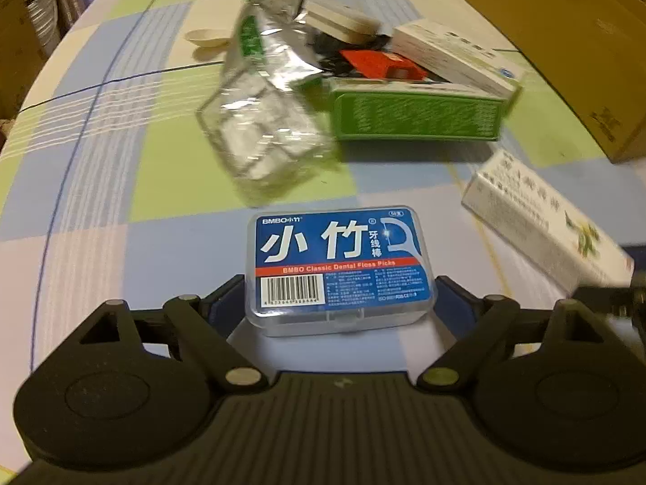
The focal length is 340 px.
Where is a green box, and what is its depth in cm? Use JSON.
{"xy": [367, 110], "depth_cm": 19.5}
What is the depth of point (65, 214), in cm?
18.0
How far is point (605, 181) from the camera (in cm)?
23.4
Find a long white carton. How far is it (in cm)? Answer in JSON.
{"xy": [505, 193], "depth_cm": 18.1}
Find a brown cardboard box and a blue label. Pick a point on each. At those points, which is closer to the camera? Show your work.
Brown cardboard box: at (623, 87), depth ≈ 21.1 cm
Blue label: at (332, 261), depth ≈ 14.0 cm
Compare the depths: 14.0 < 21.1
Closer: blue label
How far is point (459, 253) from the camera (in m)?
0.187
